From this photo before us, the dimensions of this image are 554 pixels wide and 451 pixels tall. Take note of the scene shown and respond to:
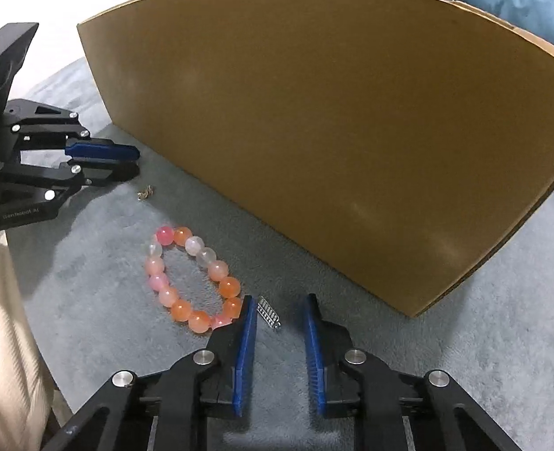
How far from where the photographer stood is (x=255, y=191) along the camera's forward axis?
0.119 meters

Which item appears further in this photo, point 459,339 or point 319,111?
point 459,339

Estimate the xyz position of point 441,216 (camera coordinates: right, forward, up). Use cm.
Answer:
(4.1, 6.0, 0.3)

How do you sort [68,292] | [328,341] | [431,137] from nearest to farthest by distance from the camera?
[431,137], [328,341], [68,292]

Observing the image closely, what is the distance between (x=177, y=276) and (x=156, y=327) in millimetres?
27

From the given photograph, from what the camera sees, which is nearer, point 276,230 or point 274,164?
point 274,164

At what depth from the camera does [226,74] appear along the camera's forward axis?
0.076m

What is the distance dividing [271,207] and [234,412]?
83 mm

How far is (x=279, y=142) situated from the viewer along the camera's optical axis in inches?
3.34

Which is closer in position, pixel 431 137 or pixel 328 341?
pixel 431 137

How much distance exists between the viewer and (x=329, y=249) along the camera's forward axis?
0.362 feet

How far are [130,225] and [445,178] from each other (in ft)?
0.496

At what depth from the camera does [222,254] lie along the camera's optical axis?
0.128 metres

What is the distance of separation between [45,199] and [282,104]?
0.158 metres

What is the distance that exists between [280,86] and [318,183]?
33 millimetres

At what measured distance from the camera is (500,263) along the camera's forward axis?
0.367 feet

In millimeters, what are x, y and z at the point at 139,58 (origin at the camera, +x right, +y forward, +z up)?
(-66, 103, 82)

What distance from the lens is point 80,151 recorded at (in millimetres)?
144

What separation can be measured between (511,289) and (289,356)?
0.121 meters

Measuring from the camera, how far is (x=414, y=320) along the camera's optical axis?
102 millimetres

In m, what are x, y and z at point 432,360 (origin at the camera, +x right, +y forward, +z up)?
(0.064, 0.089, -0.055)

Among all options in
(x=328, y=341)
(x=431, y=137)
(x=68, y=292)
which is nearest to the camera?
(x=431, y=137)

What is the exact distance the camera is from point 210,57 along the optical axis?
74 millimetres
